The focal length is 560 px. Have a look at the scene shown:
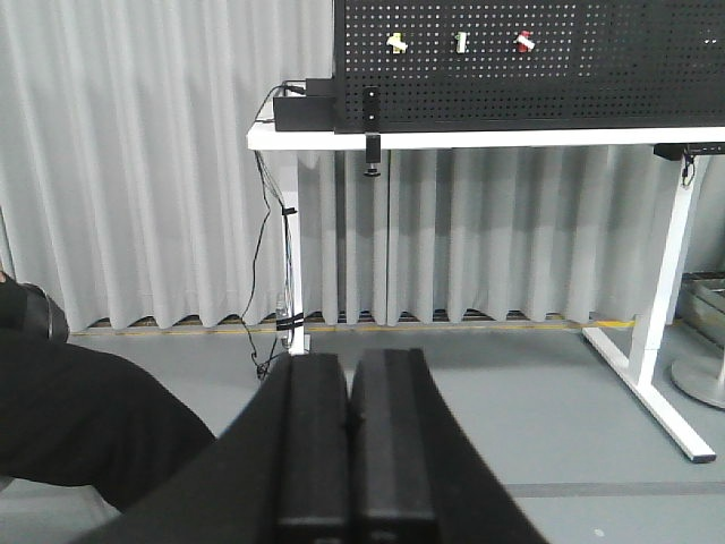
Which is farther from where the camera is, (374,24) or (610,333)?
(610,333)

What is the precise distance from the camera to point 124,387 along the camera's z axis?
82.0 cm

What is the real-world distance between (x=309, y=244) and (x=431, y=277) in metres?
0.45

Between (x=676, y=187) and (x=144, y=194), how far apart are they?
1598mm

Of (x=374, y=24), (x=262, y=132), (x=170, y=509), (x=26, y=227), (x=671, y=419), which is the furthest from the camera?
(x=26, y=227)

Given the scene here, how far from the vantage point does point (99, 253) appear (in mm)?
1989

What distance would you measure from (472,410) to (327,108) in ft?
3.24

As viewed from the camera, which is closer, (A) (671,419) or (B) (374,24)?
(B) (374,24)

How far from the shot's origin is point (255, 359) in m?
1.89

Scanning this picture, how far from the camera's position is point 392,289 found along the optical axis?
6.607ft

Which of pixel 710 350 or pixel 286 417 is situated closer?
pixel 286 417

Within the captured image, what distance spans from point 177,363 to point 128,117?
0.82 meters

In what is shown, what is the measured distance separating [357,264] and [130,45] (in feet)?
3.31

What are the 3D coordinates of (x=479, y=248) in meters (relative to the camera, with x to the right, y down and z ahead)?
(0.476, 0.006, 2.048)

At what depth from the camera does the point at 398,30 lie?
1.10 metres

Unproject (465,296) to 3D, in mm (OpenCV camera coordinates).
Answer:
(426, 182, 2069)

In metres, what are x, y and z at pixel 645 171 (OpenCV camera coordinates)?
(1.007, -0.257, 1.923)

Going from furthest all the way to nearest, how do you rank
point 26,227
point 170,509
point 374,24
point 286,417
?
point 26,227 > point 374,24 > point 286,417 > point 170,509

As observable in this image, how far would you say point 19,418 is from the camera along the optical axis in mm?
759

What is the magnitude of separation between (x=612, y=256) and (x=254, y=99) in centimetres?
139.3

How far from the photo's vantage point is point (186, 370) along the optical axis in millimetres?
1839

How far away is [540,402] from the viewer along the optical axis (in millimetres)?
1676

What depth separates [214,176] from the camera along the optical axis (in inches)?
75.91
